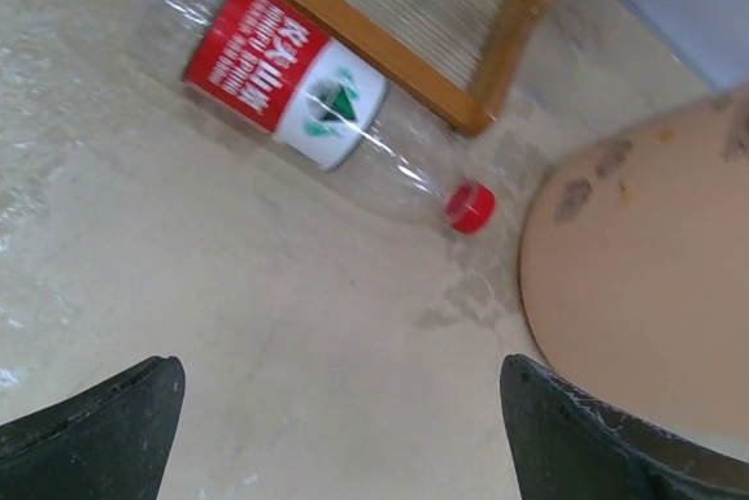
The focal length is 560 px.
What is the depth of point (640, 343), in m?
0.315
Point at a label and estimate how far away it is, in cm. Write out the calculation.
Position in the image: (269, 66)
Edges: (212, 25), (368, 125)
Size in the image = √((368 − 212)² + (125 − 25)²) = 185 px
Real size ≈ 8.7 cm
Distance = focal length × real size / size in the image = 560 × 8.7 / 185 = 26.3 cm
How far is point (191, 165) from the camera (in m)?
0.305
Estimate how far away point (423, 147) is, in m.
0.317
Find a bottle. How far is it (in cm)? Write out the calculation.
Position in the image: (227, 42)
Edges: (285, 143), (345, 46)
Size in the image = √((345 − 285)² + (143 − 46)²) = 114 px
Real size ≈ 5.8 cm
Distance = focal length × real size / size in the image = 560 × 5.8 / 114 = 28.5 cm
